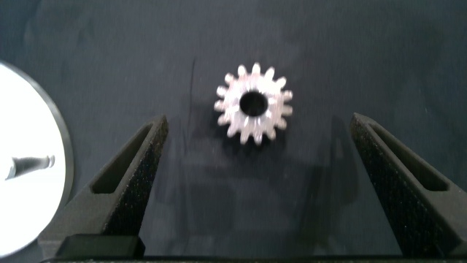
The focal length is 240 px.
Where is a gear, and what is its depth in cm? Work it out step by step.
Position in the image: (253, 104)
Edge pixels: (222, 98), (291, 111)
Apparent size = √((291 − 222)² + (111 − 98)²) = 70 px
True size ≈ 3.9 cm
Distance = focal length × true size / apparent size = 240 × 3.9 / 70 = 13.4 cm
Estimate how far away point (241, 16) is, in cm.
14.5
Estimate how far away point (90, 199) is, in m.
0.07
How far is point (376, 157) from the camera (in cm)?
10.0
